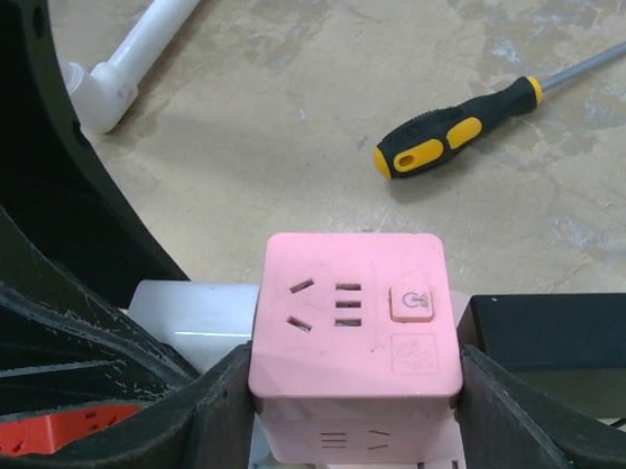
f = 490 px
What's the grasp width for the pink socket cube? 0.057 meters
